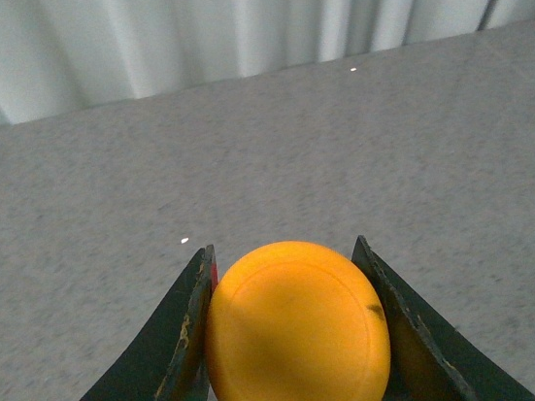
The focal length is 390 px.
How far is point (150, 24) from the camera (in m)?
0.449
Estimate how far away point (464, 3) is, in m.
0.532
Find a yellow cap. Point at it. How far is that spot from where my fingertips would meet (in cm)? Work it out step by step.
Where the fingertips would meet: pixel (276, 255), depth ≈ 10.2 cm
Yellow cap: pixel (297, 327), depth ≈ 7.6 cm
Ahead = object depth − fingertip depth = 7.6 − 10.2 = -2.6 cm
Right of the fingertips ≈ 0.2 cm
Down from the fingertips ≈ 0.9 cm
Straight-line distance = √(ahead² + right² + down²) = √((-2.6)² + 0.2² + 0.9²) = 2.8 cm
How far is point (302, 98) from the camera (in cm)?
49.5
